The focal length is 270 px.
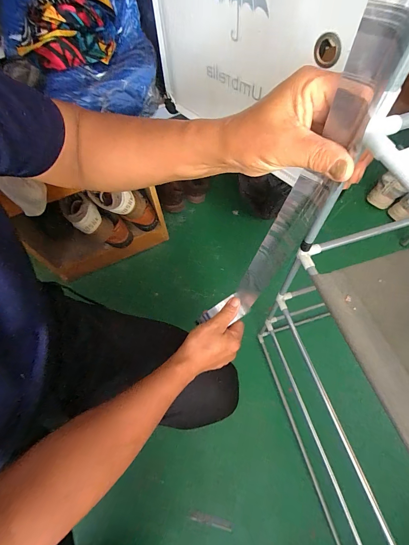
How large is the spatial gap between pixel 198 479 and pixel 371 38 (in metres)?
0.839

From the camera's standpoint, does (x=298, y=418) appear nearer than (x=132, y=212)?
Yes

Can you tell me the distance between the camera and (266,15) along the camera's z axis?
0.297m

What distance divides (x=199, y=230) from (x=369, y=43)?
885 millimetres

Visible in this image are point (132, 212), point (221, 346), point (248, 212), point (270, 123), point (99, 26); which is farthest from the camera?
point (248, 212)

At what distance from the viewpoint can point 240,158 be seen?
0.806ft

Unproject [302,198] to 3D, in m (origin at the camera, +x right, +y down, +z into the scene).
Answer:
(0.095, -0.072, 0.260)

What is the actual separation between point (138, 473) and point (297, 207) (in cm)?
75.6

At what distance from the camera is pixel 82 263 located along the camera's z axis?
0.940 meters

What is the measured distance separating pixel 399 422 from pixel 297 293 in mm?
263

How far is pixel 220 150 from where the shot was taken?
259mm

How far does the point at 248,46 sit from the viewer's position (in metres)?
0.336

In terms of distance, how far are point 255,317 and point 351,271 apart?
1.677 feet

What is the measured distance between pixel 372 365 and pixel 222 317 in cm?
21.3

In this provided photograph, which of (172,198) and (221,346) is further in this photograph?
(172,198)

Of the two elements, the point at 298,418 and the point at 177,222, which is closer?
the point at 298,418

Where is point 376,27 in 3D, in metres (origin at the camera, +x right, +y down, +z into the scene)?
(0.095, -0.135, 0.148)

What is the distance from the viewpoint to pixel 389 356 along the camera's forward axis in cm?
27.7

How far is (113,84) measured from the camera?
0.433 meters

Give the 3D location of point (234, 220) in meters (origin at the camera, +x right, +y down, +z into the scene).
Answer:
(0.114, -0.198, 1.027)

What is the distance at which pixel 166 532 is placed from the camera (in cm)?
63.6

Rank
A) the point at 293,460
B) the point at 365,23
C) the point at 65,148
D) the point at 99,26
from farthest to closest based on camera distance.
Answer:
the point at 293,460 > the point at 99,26 > the point at 65,148 > the point at 365,23

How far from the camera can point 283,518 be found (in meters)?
0.628
